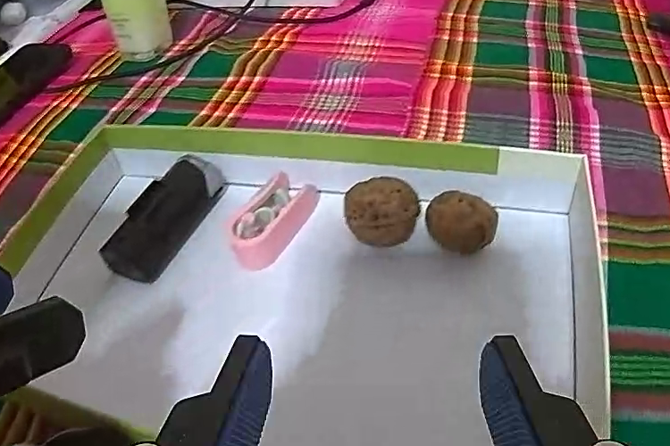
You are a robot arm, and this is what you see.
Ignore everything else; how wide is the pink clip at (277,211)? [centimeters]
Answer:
2.5 centimeters.
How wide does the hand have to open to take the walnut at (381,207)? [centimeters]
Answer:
3.1 centimeters.
